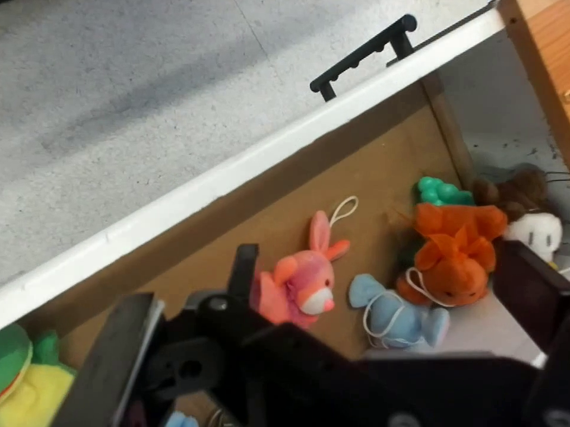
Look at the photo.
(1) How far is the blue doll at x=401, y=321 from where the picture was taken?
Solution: 265 mm
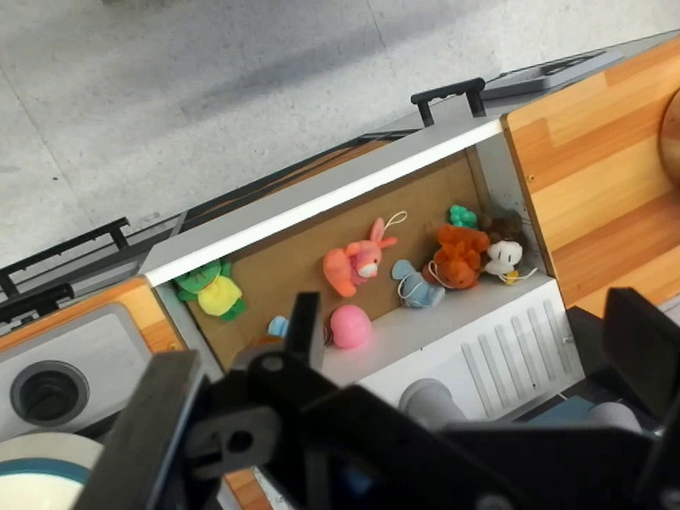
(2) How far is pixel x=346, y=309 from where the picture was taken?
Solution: 528 mm
